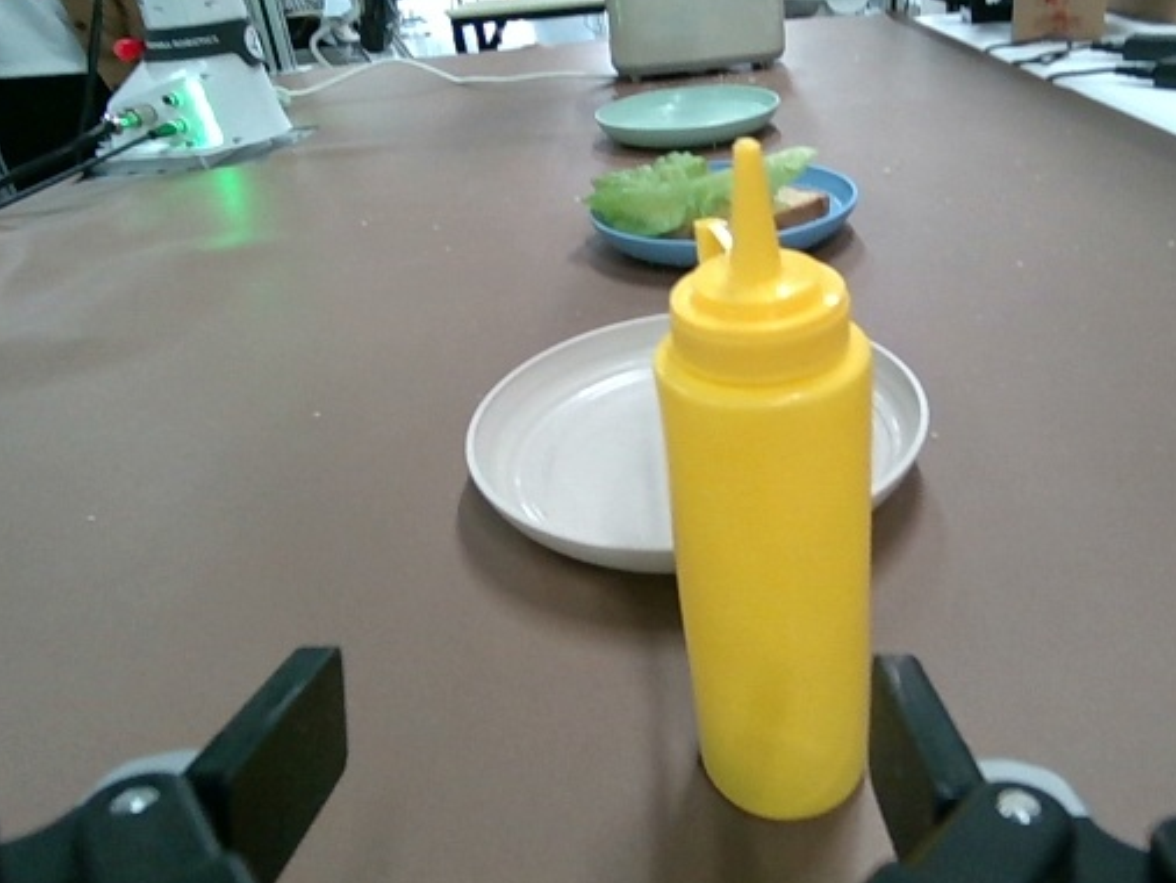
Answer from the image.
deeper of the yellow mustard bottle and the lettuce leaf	the lettuce leaf
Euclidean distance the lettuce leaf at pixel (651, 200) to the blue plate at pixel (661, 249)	6.1 centimeters
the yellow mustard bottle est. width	4.4 centimeters
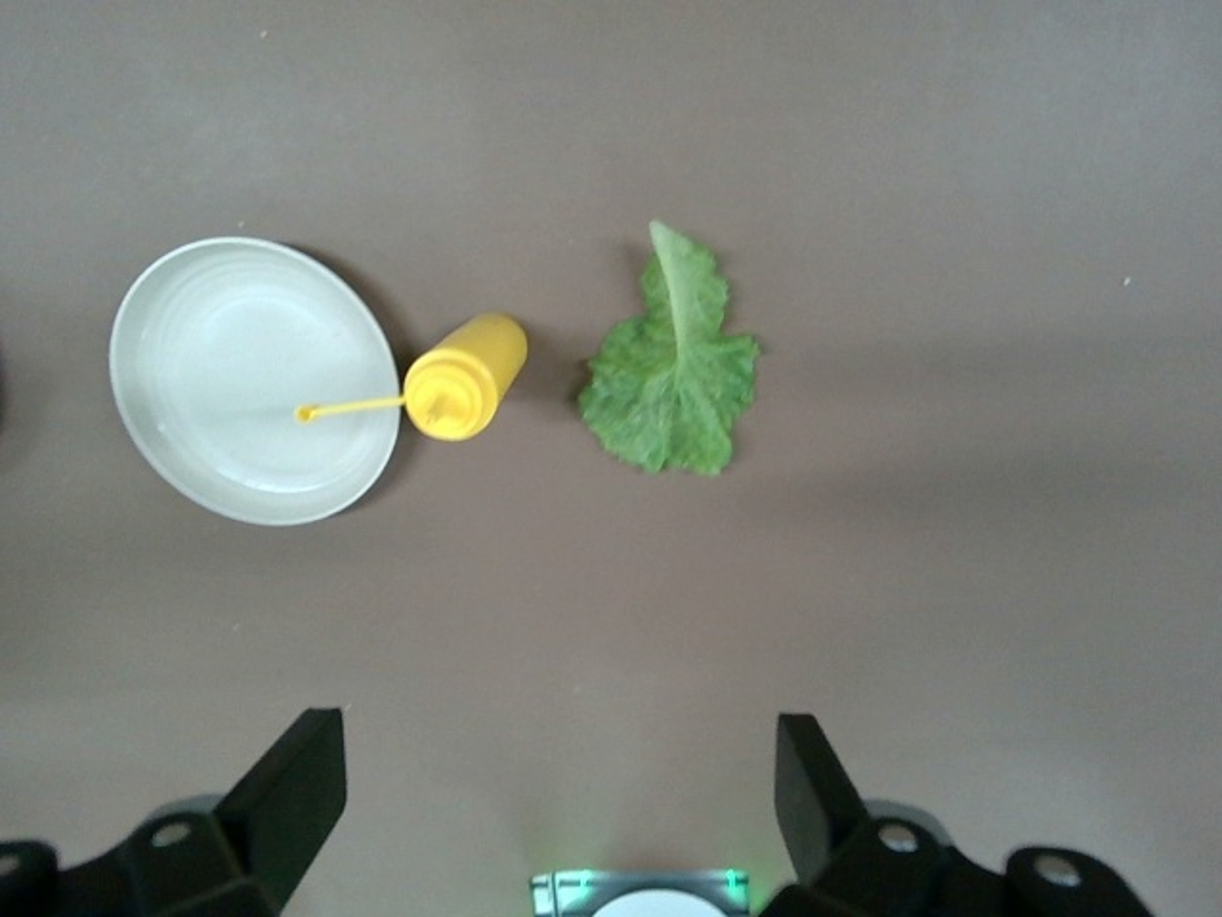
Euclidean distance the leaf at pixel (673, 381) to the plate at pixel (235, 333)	30.1 centimeters
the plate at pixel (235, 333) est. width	19.8 centimeters
